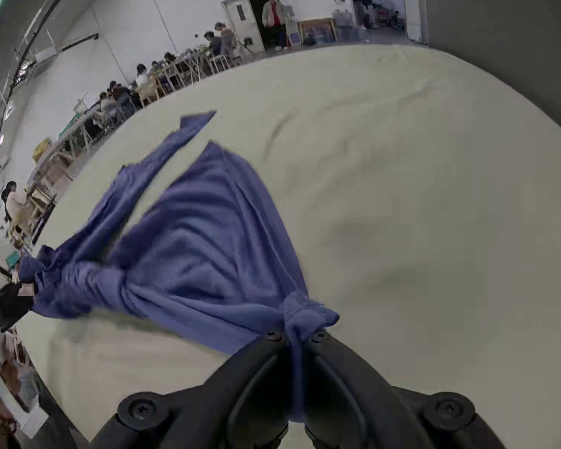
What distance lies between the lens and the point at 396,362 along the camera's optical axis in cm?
10.7

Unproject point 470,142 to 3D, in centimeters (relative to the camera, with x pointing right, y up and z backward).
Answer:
(26.4, 12.1, -20.5)

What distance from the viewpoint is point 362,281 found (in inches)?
5.78

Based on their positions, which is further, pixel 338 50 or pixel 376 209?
pixel 338 50

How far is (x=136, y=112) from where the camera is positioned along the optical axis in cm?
117.1

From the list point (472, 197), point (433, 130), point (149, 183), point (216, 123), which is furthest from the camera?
point (216, 123)

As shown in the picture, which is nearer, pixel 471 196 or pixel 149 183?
pixel 471 196

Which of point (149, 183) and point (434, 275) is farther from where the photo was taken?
point (149, 183)

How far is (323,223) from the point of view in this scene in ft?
0.612

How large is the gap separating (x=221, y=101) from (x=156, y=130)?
22.8 centimetres

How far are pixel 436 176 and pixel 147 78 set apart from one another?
5782 mm

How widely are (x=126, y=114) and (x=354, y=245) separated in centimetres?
707.2

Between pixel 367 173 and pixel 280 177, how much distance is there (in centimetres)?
9.7

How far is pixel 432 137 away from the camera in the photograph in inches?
8.90

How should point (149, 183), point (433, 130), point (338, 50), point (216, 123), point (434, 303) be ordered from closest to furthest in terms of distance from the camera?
point (434, 303)
point (433, 130)
point (149, 183)
point (216, 123)
point (338, 50)

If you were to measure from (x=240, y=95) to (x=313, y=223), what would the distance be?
49.2 cm

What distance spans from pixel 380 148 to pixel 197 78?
18.258 ft

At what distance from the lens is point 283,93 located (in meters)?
0.428

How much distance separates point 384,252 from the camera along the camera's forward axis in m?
0.155

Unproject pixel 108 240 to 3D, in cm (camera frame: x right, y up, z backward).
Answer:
(-29.3, -2.2, -28.6)

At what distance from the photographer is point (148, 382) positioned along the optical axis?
136 mm

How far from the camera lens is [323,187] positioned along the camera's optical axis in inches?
8.43

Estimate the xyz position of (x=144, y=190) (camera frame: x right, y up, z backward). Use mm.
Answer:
(-240, 62, -327)
